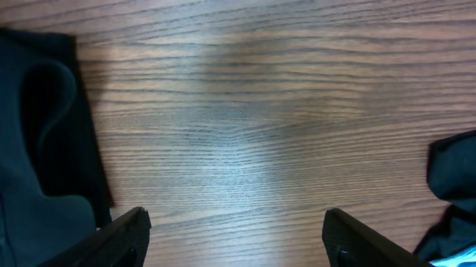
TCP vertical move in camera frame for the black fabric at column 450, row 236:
down
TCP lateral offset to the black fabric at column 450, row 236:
21 centimeters right
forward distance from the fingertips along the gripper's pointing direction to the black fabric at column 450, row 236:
10 centimeters
